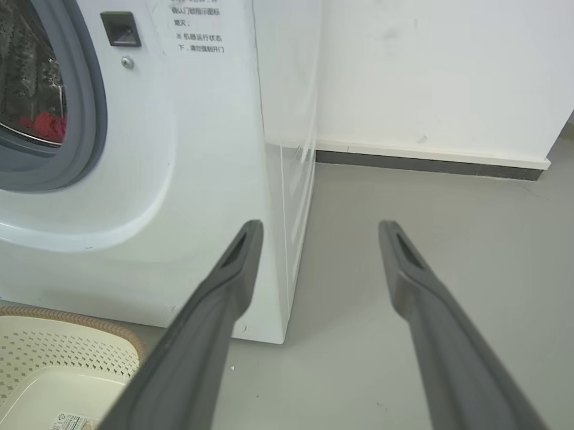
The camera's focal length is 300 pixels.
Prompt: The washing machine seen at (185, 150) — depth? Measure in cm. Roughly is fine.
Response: approximately 25 cm

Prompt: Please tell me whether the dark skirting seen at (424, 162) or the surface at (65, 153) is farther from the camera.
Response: the dark skirting seen at (424, 162)

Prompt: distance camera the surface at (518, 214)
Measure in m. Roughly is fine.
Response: approximately 0.73 m

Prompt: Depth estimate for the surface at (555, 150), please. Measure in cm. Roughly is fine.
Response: approximately 94 cm

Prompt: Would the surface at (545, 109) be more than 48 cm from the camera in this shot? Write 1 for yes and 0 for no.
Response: 1

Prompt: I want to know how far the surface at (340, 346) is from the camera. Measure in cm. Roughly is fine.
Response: approximately 52 cm

